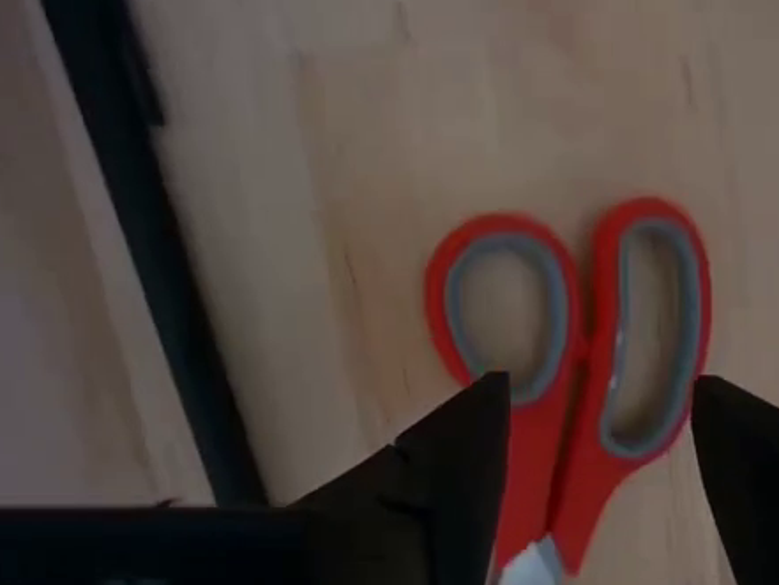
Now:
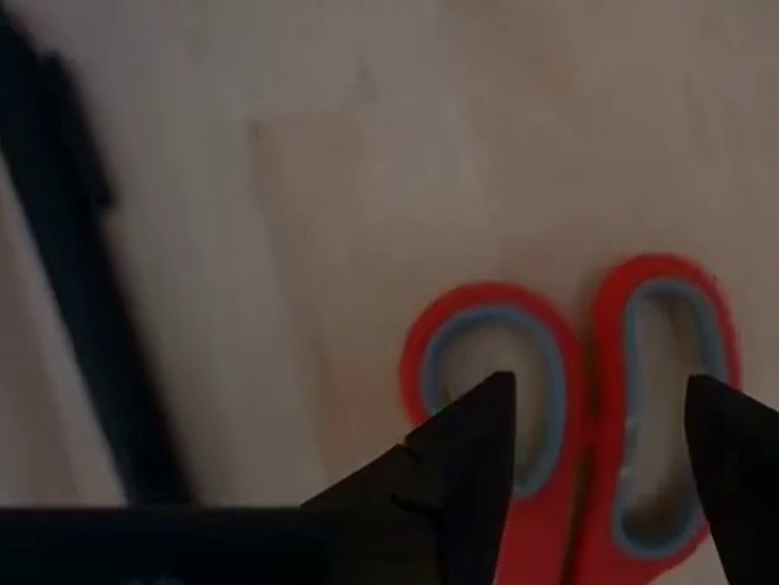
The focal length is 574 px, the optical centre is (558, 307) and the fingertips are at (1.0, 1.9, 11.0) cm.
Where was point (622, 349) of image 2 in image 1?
[616, 274]
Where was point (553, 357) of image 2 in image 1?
[557, 280]
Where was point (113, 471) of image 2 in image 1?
[161, 346]
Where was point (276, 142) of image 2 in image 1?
[318, 74]
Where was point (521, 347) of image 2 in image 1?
[529, 271]
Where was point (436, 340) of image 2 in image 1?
[457, 264]
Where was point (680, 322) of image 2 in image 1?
[663, 253]
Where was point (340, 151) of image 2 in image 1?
[376, 86]
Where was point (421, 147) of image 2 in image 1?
[448, 89]
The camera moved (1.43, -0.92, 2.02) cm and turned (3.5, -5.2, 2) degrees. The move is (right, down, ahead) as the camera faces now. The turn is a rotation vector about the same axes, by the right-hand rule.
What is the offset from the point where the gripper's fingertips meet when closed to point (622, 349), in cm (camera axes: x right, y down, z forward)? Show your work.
Same point in image 1: (616, 274)
Lens distortion: small
Without the rotation = (616, 274) rotated by (-3.5, 5.2, -2) degrees = (669, 306)
Parallax in x = 669 − 622 = 47 px
Pixels from centre = 669 − 558 = 111 px
Depth = (focal length × move right − pixels from centre × move ahead) / parallax = (574 × 1.43 − 111 × 2.02) / 47 = (820.82 − 224.22) / 47 = 596.6 / 47 = 12.7 cm
Right of the camera = (x − centre x) × depth / focal length = (622 − 558) × 12.7 / 574 = 1.4 cm
Down from the camera = (y − centre y) × depth / focal length = (349 − 307) × 12.7 / 574 = 0.9 cm
Offset = (right, down, depth) − fingertips = (1.4, 0.9, 12.7) − (1.0, 1.9, 11.0) = (0.4, -1.0, 1.7) cm
Between the fingers? no
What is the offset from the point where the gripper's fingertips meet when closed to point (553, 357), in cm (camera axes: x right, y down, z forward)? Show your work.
Same point in image 1: (557, 280)
Lens distortion: small
Without the rotation = (557, 280) rotated by (-3.5, 5.2, -2) degrees = (609, 314)
Parallax in x = 609 − 553 = 56 px
Pixels from centre = 609 − 558 = 51 px
Depth = (focal length × move right − pixels from centre × move ahead) / parallax = (574 × 1.43 − 51 × 2.02) / 56 = (820.82 − 103.02) / 56 = 717.8 / 56 = 12.8 cm
Right of the camera = (x − centre x) × depth / focal length = (553 − 558) × 12.8 / 574 = -0.1 cm
Down from the camera = (y − centre y) × depth / focal length = (357 − 307) × 12.8 / 574 = 1.1 cm
Offset = (right, down, depth) − fingertips = (-0.1, 1.1, 12.8) − (1.0, 1.9, 11.0) = (-1.1, -0.8, 1.8) cm
Between the fingers? no
